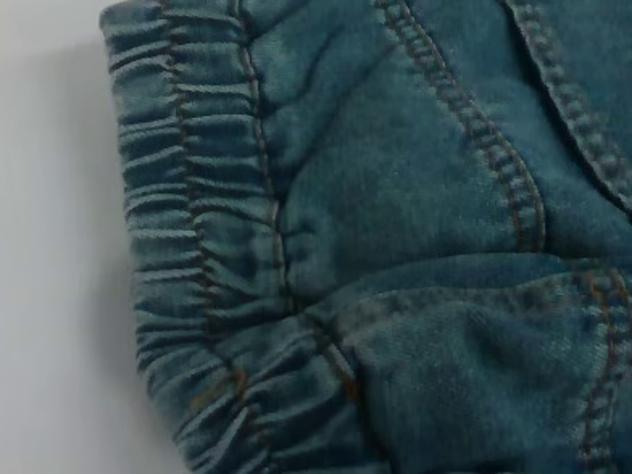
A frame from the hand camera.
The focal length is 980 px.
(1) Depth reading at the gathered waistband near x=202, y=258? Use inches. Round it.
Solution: About 11 inches.
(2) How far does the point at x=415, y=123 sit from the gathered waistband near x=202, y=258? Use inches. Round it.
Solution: About 3 inches.
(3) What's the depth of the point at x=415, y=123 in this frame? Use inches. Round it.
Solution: About 11 inches.
